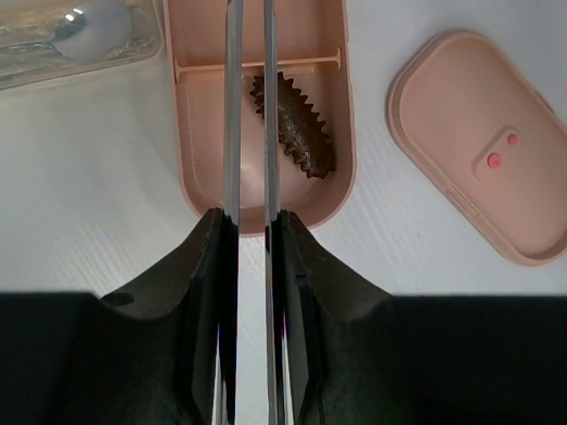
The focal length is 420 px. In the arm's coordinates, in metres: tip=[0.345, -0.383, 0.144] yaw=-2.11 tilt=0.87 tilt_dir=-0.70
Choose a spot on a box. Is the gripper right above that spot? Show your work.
Box: pixel (203, 132)
Spot straight below the gripper: (221, 197)
Gap right in the image ≈ -0.012 m
Gap up in the image ≈ 0.041 m
Image right, in the arm's axes = (cos(yaw), sin(yaw)) = (cos(-2.11), sin(-2.11)) = (-0.513, -0.858)
Image up, in the arm's axes = (-sin(yaw), cos(yaw)) = (0.858, -0.513)
Move = gap right · image right + gap up · image up = -0.012 · (-0.513, -0.858) + 0.041 · (0.858, -0.513) = (0.041, -0.011) m
Goal = tip + move = (0.345, -0.383) + (0.041, -0.011) = (0.386, -0.394) m
Distance to move = √(0.041² + (-0.011)²) = 0.042 m
Lined up (within 0.02 m)? 0.042 ≥ 0.02, so no
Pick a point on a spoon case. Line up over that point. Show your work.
Spoon case: pixel (11, 39)
Spot straight below the gripper: (221, 197)
Gap right in the image ≈ -0.121 m
Gap up in the image ≈ 0.091 m
Image right, in the arm's axes = (cos(yaw), sin(yaw)) = (cos(-2.11), sin(-2.11)) = (-0.513, -0.858)
Image up, in the arm's axes = (-sin(yaw), cos(yaw)) = (0.858, -0.513)
Move = gap right · image right + gap up · image up = -0.121 · (-0.513, -0.858) + 0.091 · (0.858, -0.513) = (0.140, 0.057) m
Goal = tip + move = (0.345, -0.383) + (0.140, 0.057) = (0.485, -0.326) m
Distance to move = √(0.140² + 0.057²) = 0.151 m
Lined up already (within 0.02 m)? 0.151 ≥ 0.02, so no
